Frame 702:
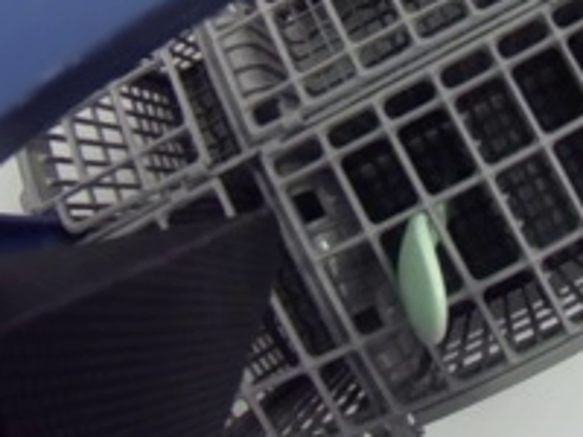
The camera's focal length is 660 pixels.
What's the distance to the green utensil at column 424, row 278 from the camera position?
That's 124 mm.

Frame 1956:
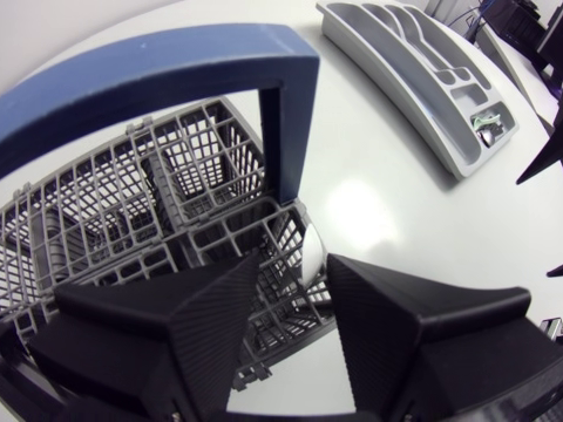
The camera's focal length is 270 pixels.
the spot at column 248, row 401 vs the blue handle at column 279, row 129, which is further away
The spot at column 248, row 401 is the more distant one.

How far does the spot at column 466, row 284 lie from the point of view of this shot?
Estimated at 251 mm.

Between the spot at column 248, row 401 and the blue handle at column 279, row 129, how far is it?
I get 228 mm.

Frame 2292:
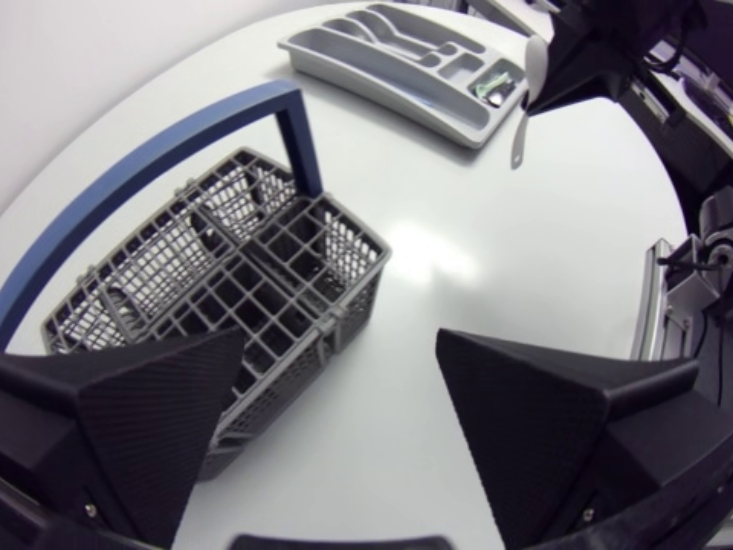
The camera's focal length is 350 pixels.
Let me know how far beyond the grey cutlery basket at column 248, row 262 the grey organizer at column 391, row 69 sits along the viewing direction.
That's about 266 mm.

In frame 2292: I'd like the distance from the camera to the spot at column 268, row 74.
About 494 mm.

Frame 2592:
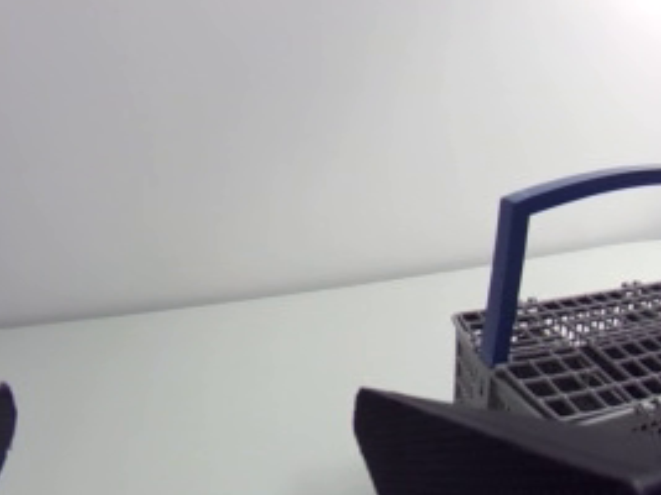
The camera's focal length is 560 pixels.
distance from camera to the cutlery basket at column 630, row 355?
Roughly 286 mm from the viewpoint.

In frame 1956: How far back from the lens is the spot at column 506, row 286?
Around 254 mm.

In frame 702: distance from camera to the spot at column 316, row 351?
The camera is 159 mm from the spot at column 316, row 351.

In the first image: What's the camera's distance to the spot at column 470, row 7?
Its depth is about 137 mm.

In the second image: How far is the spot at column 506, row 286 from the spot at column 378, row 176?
Somewhere around 245 mm.

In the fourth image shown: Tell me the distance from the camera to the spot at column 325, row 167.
The spot at column 325, row 167 sits about 782 mm away.

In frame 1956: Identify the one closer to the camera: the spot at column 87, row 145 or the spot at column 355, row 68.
The spot at column 87, row 145 is nearer the lens.

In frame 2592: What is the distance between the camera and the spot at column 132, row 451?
That's 421 mm.

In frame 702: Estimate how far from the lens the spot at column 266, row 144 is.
The camera is 151 mm from the spot at column 266, row 144.

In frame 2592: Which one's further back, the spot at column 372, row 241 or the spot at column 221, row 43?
The spot at column 372, row 241 lies farther out.

